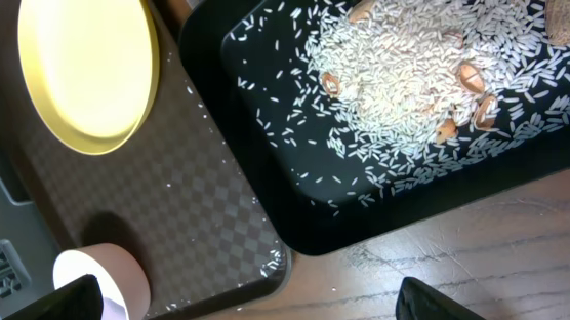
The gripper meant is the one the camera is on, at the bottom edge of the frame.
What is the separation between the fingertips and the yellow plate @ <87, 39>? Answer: Around 32.3 cm, I'd say.
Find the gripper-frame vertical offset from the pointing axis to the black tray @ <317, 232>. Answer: For the arm to point straight at the black tray @ <317, 232>, its up/down shift in the gripper's frame is 6.7 cm down.
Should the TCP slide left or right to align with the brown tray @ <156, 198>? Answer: It's left for the brown tray @ <156, 198>.
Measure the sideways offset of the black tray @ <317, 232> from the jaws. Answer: About 5.4 cm right, I think.
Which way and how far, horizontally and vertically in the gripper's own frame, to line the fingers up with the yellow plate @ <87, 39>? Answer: Go 15.4 cm left and 6.5 cm up.
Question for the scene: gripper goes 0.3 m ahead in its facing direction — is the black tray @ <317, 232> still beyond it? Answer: No
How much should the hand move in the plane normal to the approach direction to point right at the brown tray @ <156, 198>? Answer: The gripper should go 9.0 cm left and 8.1 cm down.
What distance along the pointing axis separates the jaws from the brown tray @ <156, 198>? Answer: Roughly 22.5 cm ahead of the tips.
